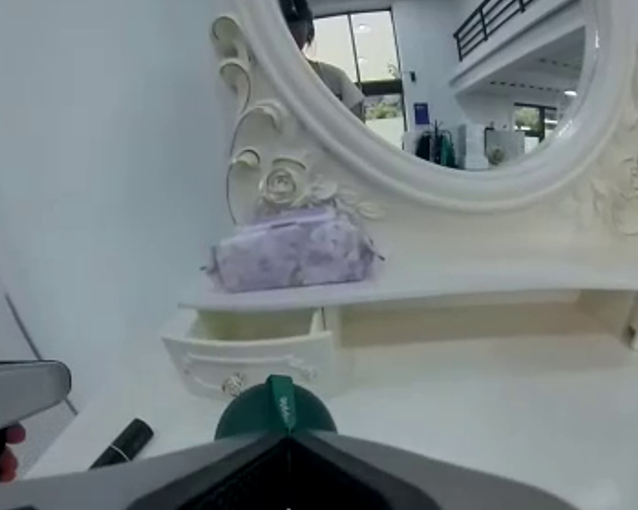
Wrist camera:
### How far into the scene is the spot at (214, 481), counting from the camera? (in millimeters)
57

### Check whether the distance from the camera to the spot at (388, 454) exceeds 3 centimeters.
Yep

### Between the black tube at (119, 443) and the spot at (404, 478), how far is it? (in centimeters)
24.9

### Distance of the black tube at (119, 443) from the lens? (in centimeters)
17.2

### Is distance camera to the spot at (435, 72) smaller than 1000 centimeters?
Yep

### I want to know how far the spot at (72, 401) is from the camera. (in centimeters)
68.0

